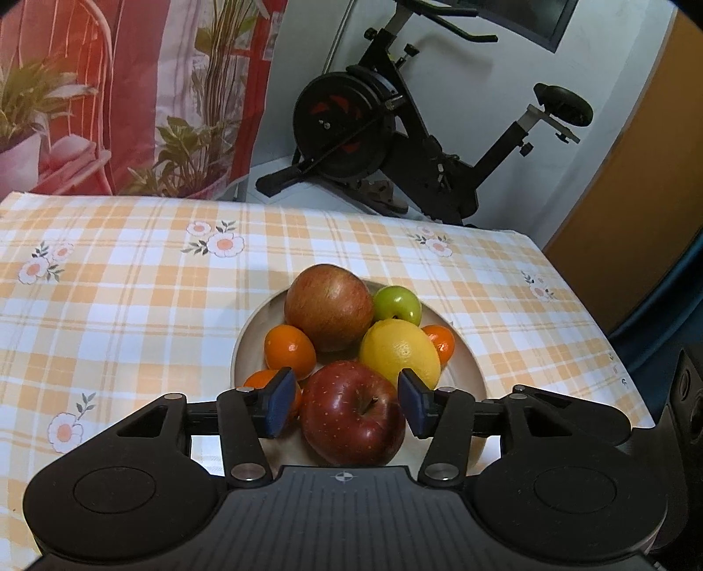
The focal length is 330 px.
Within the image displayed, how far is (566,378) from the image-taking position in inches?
12.47

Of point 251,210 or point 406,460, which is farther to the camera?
point 251,210

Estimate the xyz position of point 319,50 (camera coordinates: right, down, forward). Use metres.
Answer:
(-0.112, -1.107, 1.163)

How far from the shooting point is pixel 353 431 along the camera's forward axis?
162 mm

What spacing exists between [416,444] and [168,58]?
714 mm

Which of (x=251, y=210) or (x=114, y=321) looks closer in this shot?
(x=114, y=321)

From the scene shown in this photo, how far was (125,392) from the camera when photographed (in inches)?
7.28

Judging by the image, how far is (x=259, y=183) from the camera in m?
1.254

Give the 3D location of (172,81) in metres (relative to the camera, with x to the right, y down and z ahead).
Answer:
(-0.342, -0.429, 0.480)

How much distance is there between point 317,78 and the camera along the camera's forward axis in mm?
1110

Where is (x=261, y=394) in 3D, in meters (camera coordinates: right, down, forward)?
(-0.028, 0.033, 0.106)

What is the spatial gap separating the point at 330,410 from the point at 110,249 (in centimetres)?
26.5

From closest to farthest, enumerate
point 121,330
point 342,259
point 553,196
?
point 121,330 → point 342,259 → point 553,196

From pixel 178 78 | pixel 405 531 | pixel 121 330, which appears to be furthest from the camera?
pixel 178 78

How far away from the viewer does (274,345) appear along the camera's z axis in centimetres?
21.3

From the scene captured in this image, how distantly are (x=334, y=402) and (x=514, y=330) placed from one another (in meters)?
0.274

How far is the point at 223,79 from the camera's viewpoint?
603mm

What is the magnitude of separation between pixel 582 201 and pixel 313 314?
75.6 cm

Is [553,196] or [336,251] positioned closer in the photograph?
[336,251]

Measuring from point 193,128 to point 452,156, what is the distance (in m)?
0.716

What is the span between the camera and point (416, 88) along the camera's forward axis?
118.7 centimetres

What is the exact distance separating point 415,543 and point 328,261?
0.309 metres

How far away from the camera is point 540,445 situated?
0.062 metres
